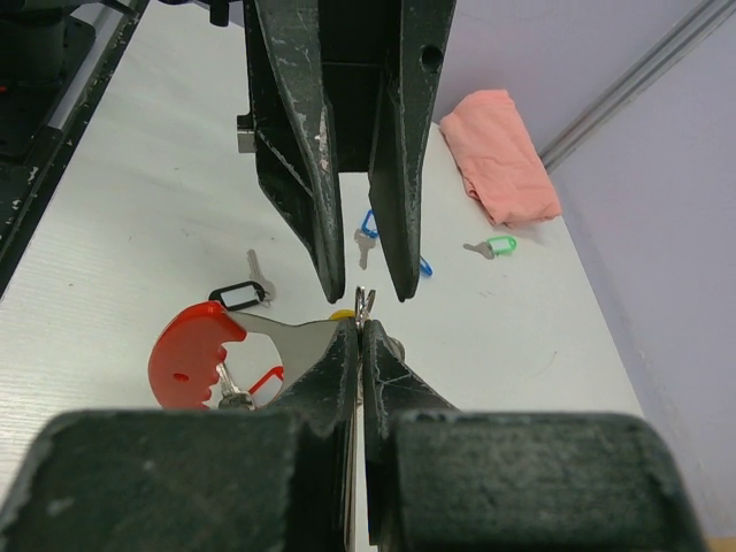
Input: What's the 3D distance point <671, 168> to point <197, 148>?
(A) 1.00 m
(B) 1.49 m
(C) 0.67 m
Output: C
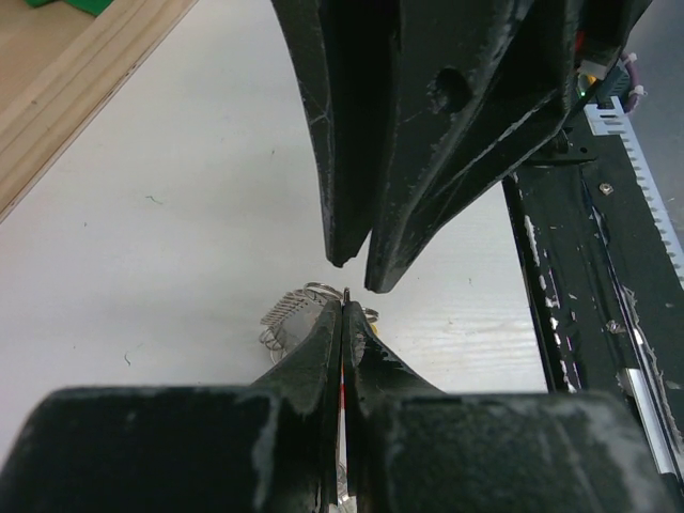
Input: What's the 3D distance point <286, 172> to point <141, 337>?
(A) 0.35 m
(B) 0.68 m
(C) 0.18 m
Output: C
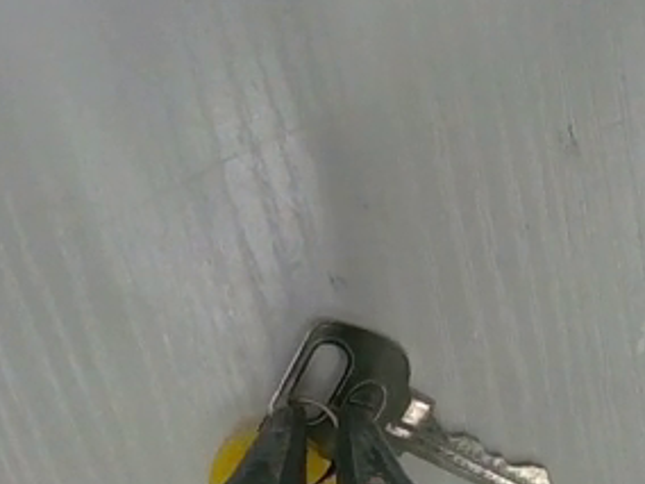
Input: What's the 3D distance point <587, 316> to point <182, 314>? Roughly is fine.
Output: 0.07 m.
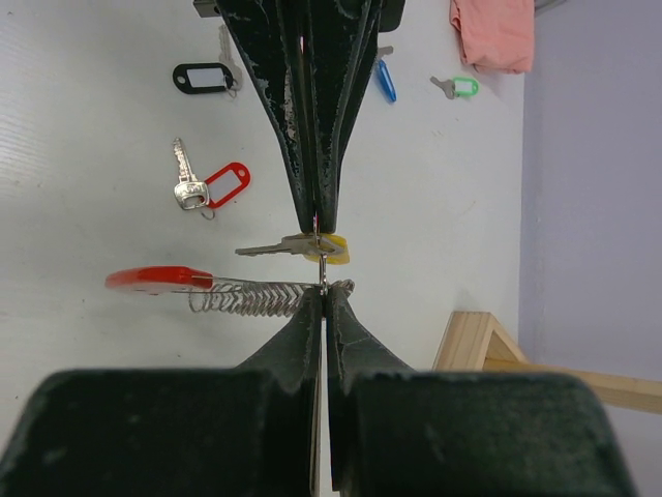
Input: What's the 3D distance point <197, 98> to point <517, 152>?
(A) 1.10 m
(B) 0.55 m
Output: B
